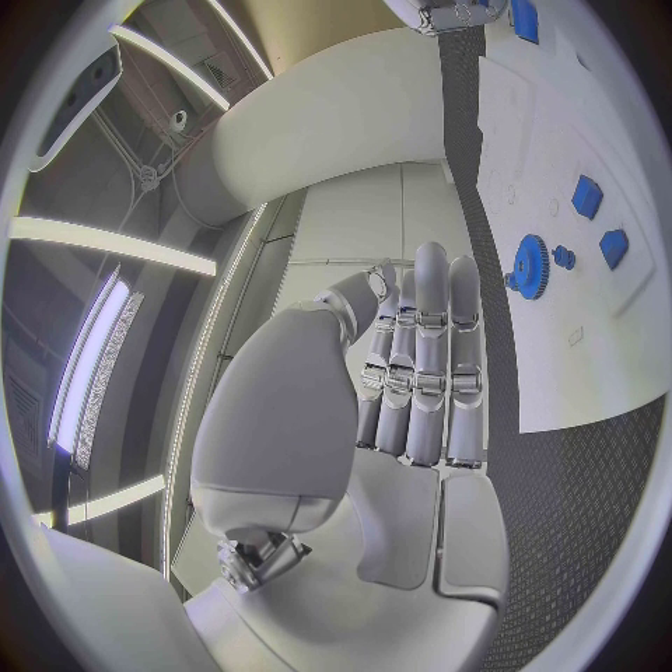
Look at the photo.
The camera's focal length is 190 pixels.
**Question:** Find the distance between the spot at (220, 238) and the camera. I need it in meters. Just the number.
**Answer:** 1.560

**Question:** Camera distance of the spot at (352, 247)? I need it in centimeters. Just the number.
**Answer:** 120.7

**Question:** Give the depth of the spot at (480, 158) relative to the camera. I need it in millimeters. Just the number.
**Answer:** 243

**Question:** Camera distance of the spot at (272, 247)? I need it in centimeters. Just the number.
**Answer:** 164.4

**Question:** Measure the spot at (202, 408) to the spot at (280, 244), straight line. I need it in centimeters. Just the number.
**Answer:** 129.7

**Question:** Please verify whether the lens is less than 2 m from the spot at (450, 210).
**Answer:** yes

